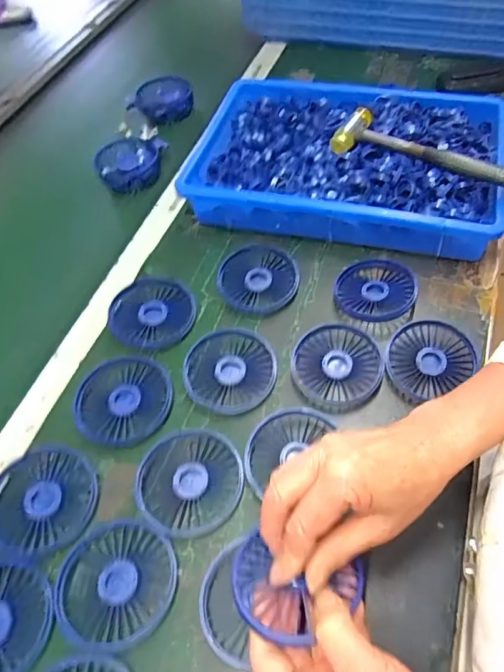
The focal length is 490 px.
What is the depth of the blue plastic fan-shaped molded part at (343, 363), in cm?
48.0
